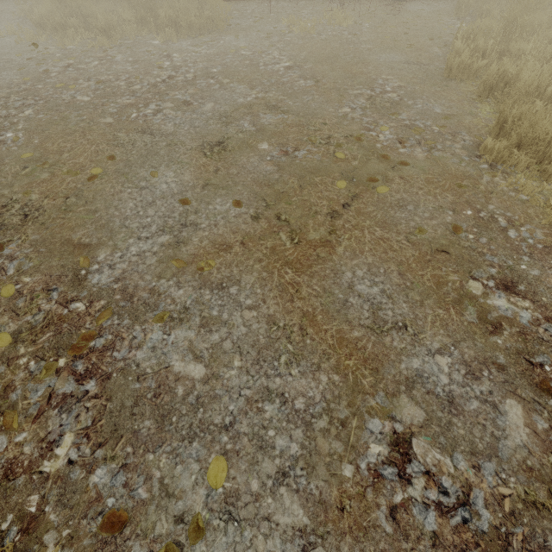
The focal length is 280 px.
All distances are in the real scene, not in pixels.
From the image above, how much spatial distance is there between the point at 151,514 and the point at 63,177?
349 cm

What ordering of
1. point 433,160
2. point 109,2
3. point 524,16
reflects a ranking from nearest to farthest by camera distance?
point 433,160, point 524,16, point 109,2

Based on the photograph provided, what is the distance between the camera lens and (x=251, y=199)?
294 centimetres

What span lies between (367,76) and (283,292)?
477 centimetres

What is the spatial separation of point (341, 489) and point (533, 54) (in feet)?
20.6

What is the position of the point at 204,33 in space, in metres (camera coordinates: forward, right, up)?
(6.48, -1.67, 5.70)

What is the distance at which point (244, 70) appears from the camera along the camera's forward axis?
5.10 m

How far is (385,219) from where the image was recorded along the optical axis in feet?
9.00

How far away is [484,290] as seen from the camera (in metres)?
2.25

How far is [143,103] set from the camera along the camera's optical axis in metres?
4.33

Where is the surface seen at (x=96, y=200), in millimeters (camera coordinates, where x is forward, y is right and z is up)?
(2957, -1927, 809)

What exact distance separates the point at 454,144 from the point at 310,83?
2614mm

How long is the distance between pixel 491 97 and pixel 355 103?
1.86 metres

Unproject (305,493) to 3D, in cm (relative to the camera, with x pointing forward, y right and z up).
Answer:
(150, 16, -118)

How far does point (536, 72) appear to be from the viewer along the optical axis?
406cm

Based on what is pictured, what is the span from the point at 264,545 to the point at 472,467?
3.97ft

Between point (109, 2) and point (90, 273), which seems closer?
point (90, 273)

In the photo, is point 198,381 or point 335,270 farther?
point 335,270

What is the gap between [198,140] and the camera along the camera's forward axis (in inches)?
144

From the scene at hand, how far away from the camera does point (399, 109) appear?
13.5 feet

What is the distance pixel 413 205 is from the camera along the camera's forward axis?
286 centimetres

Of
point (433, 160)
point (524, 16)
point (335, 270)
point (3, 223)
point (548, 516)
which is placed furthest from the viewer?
point (524, 16)

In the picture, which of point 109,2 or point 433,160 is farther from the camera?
point 109,2
